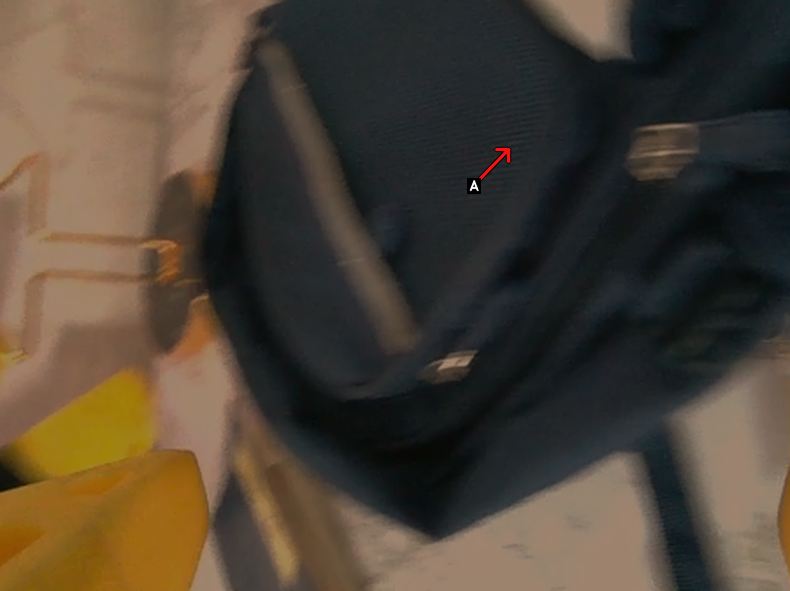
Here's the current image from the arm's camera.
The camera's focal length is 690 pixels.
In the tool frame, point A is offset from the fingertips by zero centimetres to the right, one centimetre up and twelve centimetres forward.
